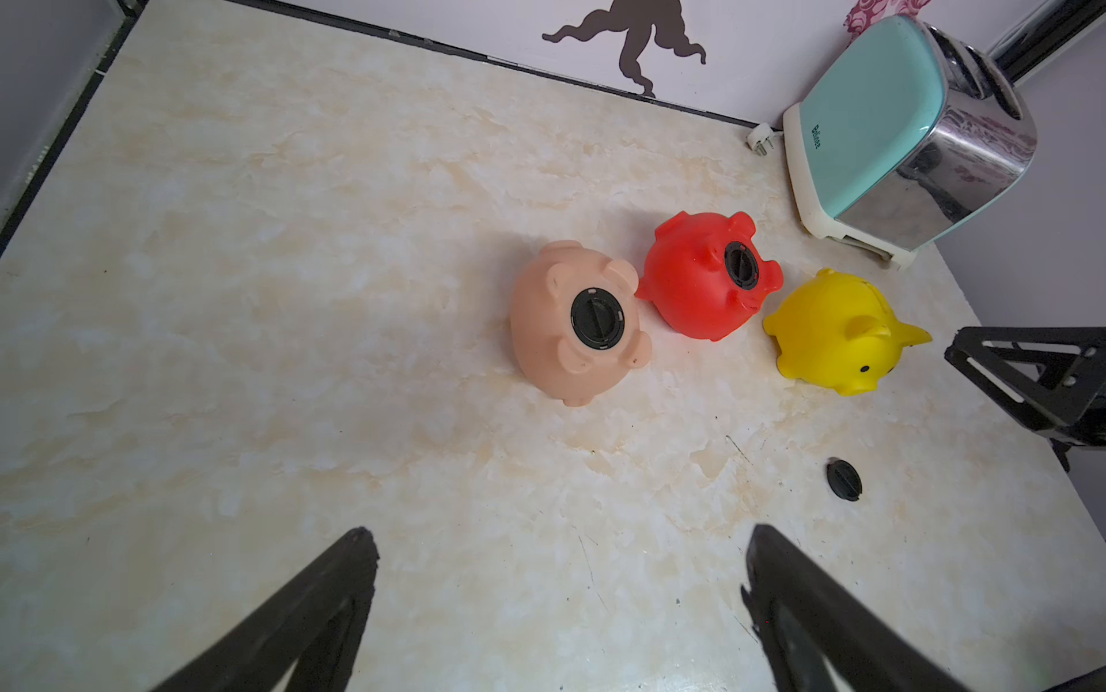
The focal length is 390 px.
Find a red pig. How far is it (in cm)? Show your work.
Location: (708, 282)
Edges: (661, 225), (752, 314)
Size in the image = √((752 - 661)² + (314 - 225)²) = 127 px
True size ≈ 11.3 cm
Depth = focal length · true size / size in the image = 390 · 11.3 / 127 = 34.7 cm
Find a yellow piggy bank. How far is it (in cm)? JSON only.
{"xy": [839, 333], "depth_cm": 37.1}
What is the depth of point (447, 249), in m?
0.38
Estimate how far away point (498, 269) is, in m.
0.39
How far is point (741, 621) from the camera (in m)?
0.32
